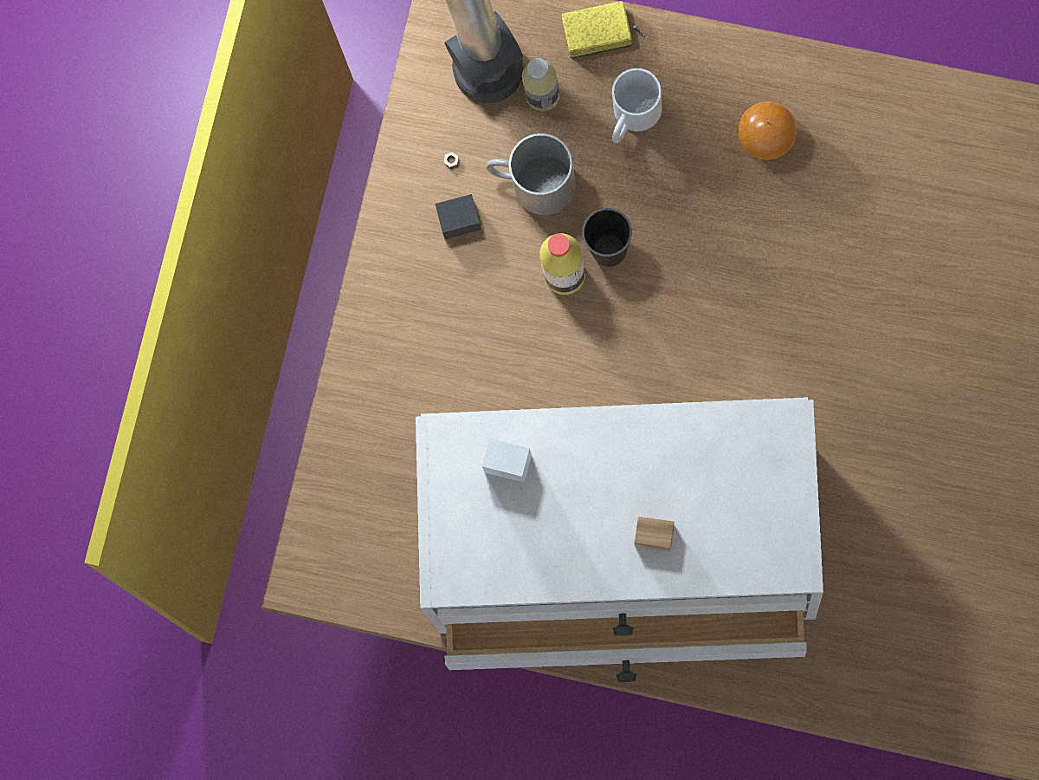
Prompt: quick q: the block @ [654, 534] under 9 m from the cam?
Response: yes

Prompt: Work out how far the spot at pixel [591, 36] is from the camera's viewpoint. Give it in m. Use a full sentence.
Response: Seen from the camera, the spot at pixel [591, 36] lies at a depth of 4.28 m.

Prompt: Depth to the mug @ [635, 101], please. Give it in m. Use a full sentence.
Response: In this image, the depth of the mug @ [635, 101] is roughly 4.29 m.

Prompt: How much distance separates the camera from the bottle @ [562, 263]? Give it in m. Use a full sentence.
Response: The z-distance from the camera to the bottle @ [562, 263] is 4.10 m.

Prompt: Along the viewing direction, how far away is the spot at pixel [830, 76]? Give it in m. Use a full sentence.
Response: The z-distance from the camera to the spot at pixel [830, 76] is 4.28 m.

Prompt: I need to know which is nearer the camera, the spot at pixel [646, 87] or the spot at pixel [385, 60]. Use a full sentence.
Response: Of the two, the spot at pixel [646, 87] and the spot at pixel [385, 60], the one nearest the camera is the spot at pixel [646, 87].

